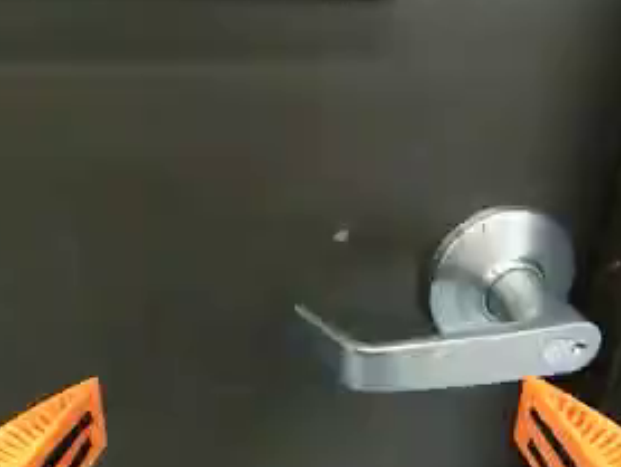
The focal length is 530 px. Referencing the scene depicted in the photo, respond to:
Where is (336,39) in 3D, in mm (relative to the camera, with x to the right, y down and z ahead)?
(11, -84, 240)

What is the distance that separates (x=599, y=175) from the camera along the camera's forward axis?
28.9cm

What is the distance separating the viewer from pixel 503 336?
0.23 meters

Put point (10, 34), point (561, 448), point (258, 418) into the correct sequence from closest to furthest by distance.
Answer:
point (561, 448) → point (10, 34) → point (258, 418)

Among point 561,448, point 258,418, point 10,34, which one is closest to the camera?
point 561,448

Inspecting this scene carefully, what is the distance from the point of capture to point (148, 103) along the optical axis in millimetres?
234

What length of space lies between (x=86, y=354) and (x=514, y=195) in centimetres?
23.7

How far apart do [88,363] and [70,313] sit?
2.9cm

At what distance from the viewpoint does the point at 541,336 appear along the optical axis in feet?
0.77

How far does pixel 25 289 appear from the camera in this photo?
25.1cm

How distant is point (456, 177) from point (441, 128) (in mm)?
27

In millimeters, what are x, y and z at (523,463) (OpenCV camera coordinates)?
(147, 160, 360)

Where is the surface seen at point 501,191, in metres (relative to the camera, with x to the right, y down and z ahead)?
(0.099, -0.021, 0.282)

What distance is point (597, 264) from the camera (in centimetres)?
30.5

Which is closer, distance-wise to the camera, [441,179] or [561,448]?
[561,448]

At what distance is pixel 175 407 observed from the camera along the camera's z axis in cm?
28.9

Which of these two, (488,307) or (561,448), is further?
(488,307)

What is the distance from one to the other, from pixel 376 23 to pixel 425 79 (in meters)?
0.03

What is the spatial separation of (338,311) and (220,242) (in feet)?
0.25

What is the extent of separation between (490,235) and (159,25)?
0.19 metres

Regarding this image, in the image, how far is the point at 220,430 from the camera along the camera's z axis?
300 millimetres

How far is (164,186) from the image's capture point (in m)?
0.25

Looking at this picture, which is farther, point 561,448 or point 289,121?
point 289,121
